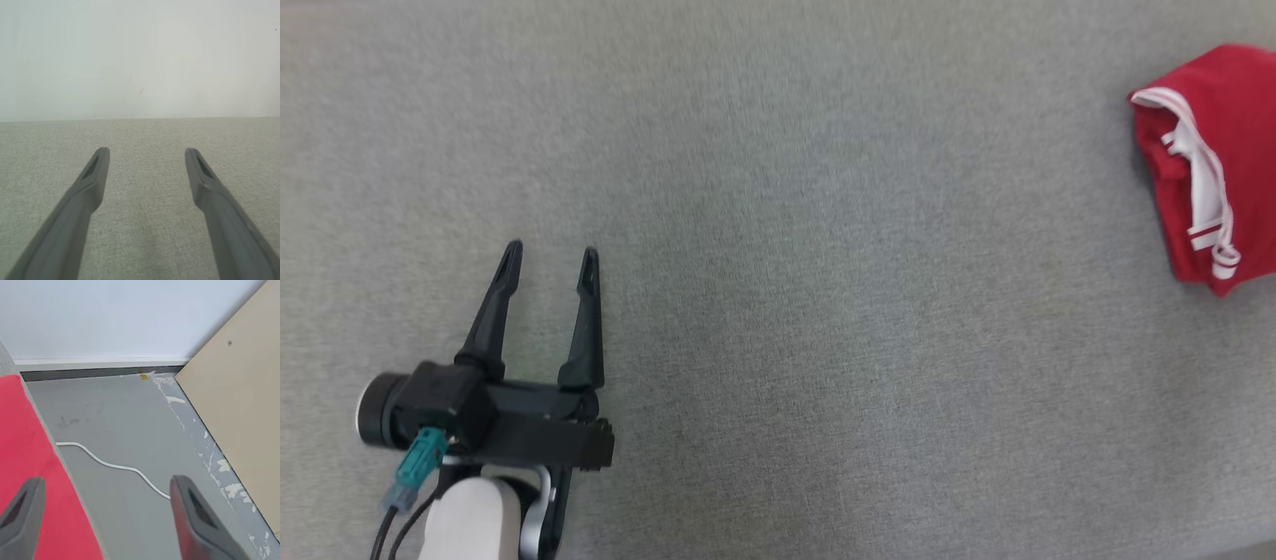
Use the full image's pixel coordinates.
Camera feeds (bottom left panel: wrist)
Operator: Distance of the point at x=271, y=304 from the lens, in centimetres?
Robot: 83.3 cm
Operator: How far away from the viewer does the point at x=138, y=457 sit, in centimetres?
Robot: 80.9 cm
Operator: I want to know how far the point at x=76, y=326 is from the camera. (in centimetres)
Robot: 67.7 cm
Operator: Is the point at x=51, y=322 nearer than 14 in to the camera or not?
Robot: nope
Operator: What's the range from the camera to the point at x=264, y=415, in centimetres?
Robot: 85.9 cm
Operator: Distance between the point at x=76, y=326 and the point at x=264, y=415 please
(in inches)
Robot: 20.4 in
